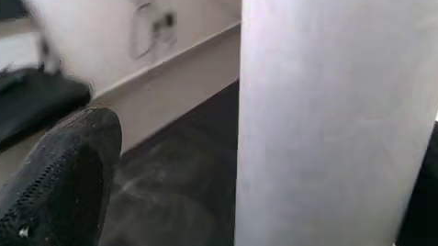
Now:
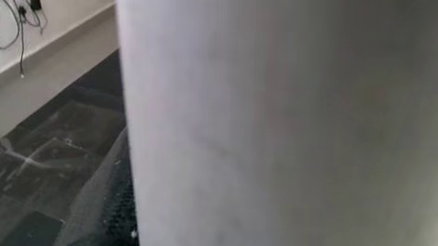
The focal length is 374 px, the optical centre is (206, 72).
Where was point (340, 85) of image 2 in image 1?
out of view
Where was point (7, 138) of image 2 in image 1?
[119, 160]
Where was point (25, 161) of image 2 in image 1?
[125, 185]
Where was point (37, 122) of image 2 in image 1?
[140, 152]
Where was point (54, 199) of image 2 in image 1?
[140, 228]
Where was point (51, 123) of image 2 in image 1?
[151, 155]
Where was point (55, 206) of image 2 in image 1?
[139, 234]
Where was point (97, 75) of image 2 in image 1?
[198, 115]
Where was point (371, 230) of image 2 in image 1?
out of view
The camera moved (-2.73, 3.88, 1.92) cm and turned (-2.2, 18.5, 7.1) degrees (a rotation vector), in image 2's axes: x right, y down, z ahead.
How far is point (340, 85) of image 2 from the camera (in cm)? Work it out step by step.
In image 1: out of view, so can't triangulate
Depth: about 4.9 cm
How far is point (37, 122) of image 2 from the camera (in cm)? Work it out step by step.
In image 1: (140, 152)
Lens distortion: small
With the camera's turn undone = (140, 152) rotated by (2.2, -18.5, -7.1) degrees = (16, 162)
Disparity in y = 162 - 122 = 40 px
Pixels from centre = 162 - 72 = 90 px
Depth = (focal length * move down - pixels from centre * move ahead) / disparity = (374 * 3.88 - 90 * 1.92) / 40 = (1451.12 - 172.8) / 40 = 1278.32 / 40 = 32.0 cm
